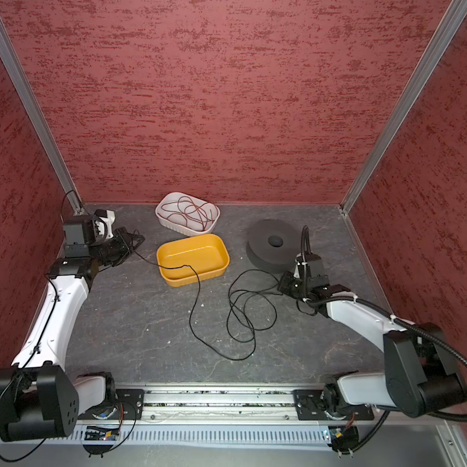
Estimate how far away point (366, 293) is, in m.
0.987
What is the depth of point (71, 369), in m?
0.825
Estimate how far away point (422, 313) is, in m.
0.852
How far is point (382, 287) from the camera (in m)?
1.043
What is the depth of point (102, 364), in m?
0.831
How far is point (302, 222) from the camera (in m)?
1.186
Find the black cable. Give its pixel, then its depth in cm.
(221, 356), 83.7 cm
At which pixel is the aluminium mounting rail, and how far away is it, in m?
(171, 402), 0.772 m
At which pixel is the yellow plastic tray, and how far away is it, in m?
(208, 255), 1.068 m
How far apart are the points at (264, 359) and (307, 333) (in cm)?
16.7
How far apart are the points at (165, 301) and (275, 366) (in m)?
0.397
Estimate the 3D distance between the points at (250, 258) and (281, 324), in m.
0.263
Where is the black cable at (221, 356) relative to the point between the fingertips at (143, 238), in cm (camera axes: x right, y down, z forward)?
22.6, 35.2, 3.6
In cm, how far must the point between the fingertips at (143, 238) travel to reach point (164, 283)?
25.1
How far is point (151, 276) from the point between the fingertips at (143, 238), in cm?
26.2
